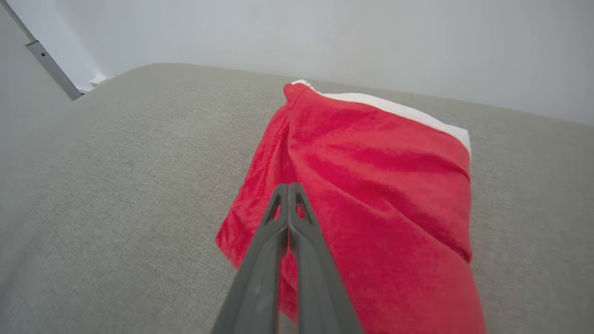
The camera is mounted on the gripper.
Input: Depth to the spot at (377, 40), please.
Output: 42.5 centimeters
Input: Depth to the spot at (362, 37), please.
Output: 43.2 centimeters
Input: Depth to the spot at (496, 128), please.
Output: 22.3 centimeters
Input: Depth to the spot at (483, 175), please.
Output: 18.4 centimeters
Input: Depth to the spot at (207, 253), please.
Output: 17.4 centimeters
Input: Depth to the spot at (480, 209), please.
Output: 16.5 centimeters
